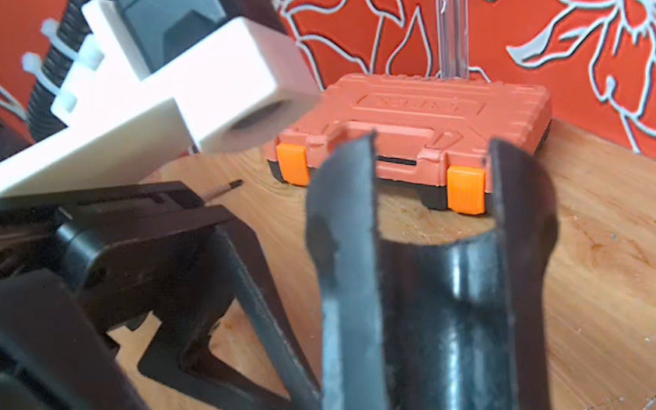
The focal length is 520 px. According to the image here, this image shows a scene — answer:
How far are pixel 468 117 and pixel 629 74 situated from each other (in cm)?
20.3

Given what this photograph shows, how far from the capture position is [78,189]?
17.1 cm

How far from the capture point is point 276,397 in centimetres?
17.9

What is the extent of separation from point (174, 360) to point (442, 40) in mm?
732

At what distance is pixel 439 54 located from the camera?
2.730 ft

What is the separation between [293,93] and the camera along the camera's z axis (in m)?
0.139

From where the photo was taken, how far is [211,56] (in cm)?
13.9

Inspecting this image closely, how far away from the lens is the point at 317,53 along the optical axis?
763 millimetres

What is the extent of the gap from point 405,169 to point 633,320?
0.236 m

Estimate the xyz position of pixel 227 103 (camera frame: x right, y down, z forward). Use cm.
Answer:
(-2.3, -2.3, 13.8)

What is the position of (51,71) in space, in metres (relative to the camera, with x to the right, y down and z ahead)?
(-0.082, -0.038, 0.184)

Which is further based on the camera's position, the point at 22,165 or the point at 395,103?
the point at 395,103

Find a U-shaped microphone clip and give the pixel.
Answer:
(443, 341)

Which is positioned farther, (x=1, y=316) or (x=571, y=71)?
(x=571, y=71)

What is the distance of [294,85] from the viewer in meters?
0.140

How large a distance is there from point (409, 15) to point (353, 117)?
0.312 meters

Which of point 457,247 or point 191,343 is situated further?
point 191,343

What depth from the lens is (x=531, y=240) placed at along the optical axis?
0.070m
